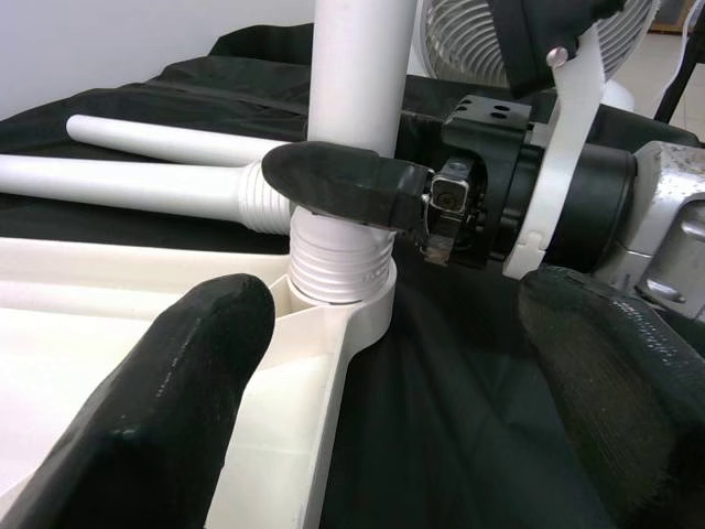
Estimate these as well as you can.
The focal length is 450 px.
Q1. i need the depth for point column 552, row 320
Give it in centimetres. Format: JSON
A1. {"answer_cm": 8.7}

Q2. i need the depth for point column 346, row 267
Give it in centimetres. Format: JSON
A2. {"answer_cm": 18.7}

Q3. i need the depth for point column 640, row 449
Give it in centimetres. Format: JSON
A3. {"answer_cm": 6.3}

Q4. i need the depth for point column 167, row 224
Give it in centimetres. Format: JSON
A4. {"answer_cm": 30.2}

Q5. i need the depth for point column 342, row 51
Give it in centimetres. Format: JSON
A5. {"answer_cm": 14.8}

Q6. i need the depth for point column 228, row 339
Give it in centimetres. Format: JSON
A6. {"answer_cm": 7.6}

